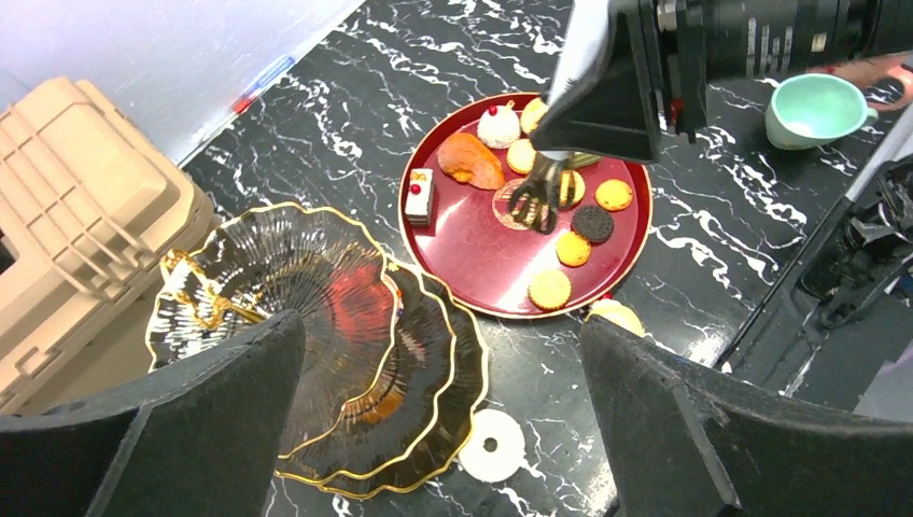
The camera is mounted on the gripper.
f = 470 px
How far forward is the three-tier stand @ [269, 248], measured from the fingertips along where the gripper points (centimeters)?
13.3 cm more.
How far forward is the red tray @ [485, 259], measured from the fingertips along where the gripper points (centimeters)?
28.3 cm more.
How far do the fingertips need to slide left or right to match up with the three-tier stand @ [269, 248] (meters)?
It's 0.122 m to the left.
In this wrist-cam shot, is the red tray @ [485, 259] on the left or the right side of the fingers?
Going by the photo, right.
